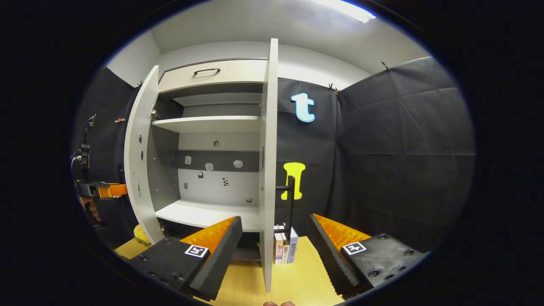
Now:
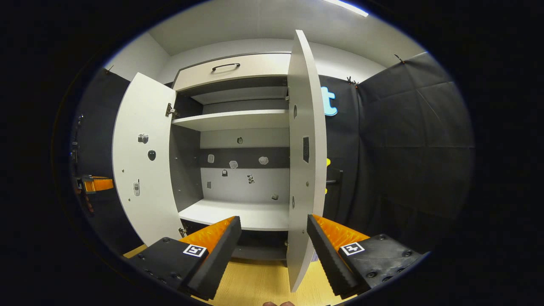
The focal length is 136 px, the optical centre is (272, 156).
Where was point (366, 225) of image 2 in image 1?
hidden
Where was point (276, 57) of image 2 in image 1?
[255, 63]
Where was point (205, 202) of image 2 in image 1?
[182, 203]
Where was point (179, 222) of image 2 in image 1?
[156, 221]
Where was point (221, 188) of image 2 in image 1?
[197, 190]
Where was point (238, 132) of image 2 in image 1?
[215, 135]
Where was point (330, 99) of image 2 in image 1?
[309, 106]
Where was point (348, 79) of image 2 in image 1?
[330, 86]
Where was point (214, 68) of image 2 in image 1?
[196, 72]
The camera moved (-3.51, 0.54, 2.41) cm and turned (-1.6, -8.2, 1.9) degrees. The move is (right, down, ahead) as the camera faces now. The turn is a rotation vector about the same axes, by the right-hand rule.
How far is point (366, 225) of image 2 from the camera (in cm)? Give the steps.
Match in image 1: hidden, so can't triangulate
Depth ≈ 73.7 cm
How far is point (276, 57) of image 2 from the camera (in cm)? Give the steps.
Match in image 1: (255, 63)
Lens distortion: too large to triangulate
Depth ≈ 40.3 cm
